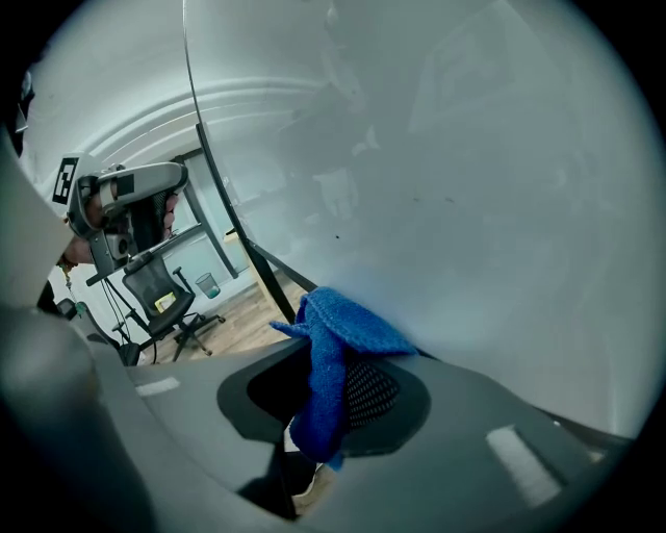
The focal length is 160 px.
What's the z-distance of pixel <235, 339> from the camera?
1.11 m

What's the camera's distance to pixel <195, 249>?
1.50 m

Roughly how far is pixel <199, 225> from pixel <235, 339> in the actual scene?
1.35 m

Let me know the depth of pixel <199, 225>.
1.47 m

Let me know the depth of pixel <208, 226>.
1.55 m

